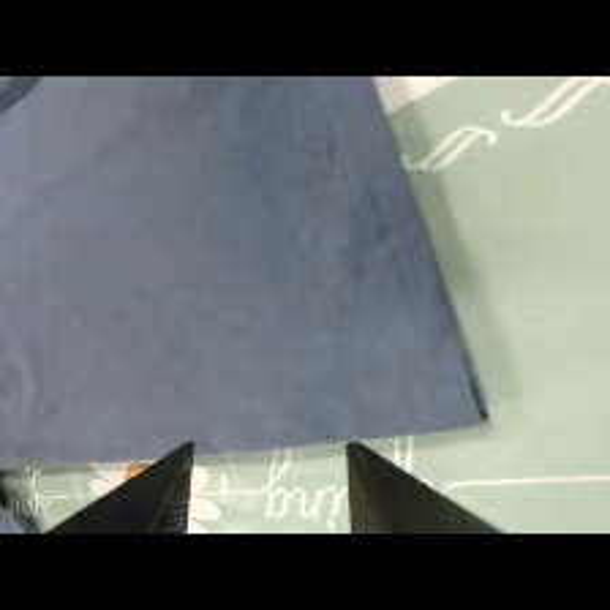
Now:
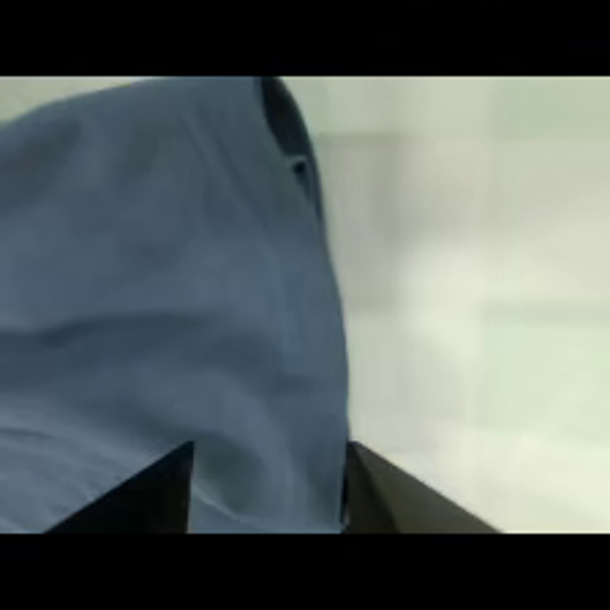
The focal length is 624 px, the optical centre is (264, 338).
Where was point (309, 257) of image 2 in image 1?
out of view
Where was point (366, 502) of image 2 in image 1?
on the gripper
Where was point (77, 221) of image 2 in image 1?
out of view
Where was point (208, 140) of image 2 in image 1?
out of view
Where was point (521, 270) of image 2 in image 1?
out of view
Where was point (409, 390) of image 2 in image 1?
out of view
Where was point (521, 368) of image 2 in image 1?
out of view
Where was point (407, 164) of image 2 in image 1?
out of view
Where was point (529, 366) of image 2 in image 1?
out of view
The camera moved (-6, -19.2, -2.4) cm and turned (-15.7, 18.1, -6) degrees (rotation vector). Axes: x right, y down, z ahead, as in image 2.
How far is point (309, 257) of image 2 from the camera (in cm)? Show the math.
Same point in image 1: out of view, so can't triangulate
Estimated depth ≈ 18.7 cm
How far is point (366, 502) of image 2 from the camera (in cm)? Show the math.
Same point in image 1: it moves with the camera, so can't triangulate
Estimated depth ≈ 17.0 cm
